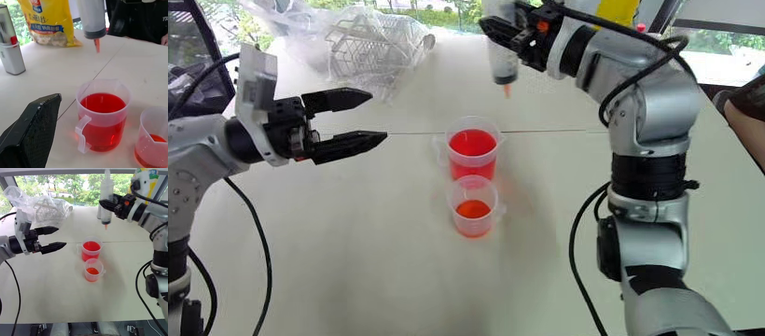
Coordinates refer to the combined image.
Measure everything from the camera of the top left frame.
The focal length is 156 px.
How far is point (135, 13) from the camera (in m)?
0.885
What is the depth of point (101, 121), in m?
0.233
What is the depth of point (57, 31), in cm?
58.7
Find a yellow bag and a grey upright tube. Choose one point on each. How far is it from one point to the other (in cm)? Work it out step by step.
Yellow bag: at (46, 17), depth ~ 54.6 cm
Grey upright tube: at (5, 39), depth ~ 40.6 cm
Offset in the image plane ~ 13.8 cm
Depth offset = 54.6 - 40.6 = 14.0 cm
Distance = sqrt(offset in the image plane**2 + depth offset**2) = sqrt(13.8**2 + 14.0**2) = 19.7 cm
